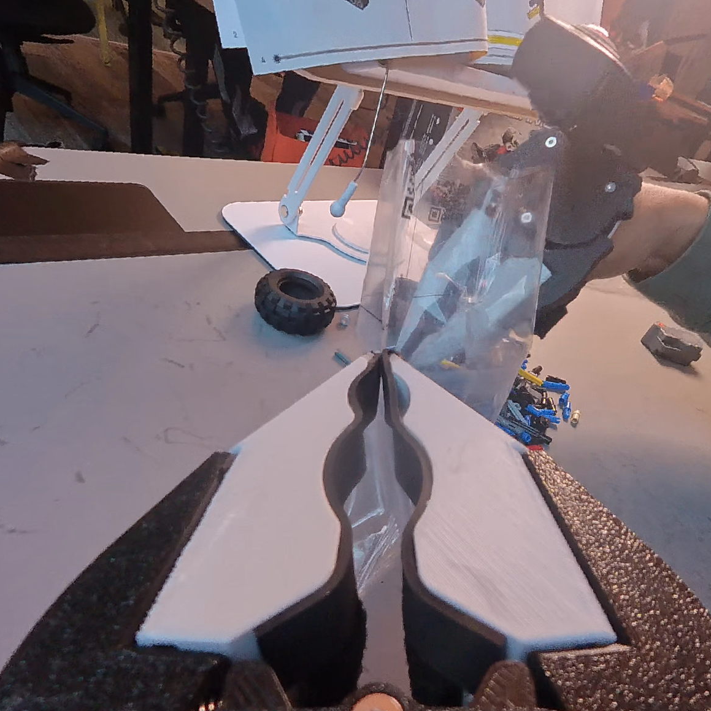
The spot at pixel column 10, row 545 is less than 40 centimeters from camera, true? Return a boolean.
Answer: true
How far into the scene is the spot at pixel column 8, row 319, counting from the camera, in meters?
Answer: 0.295
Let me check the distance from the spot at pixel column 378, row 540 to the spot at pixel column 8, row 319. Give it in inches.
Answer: 9.4
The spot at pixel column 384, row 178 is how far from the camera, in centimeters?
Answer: 15.5
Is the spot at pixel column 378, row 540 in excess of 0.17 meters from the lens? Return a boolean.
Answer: true
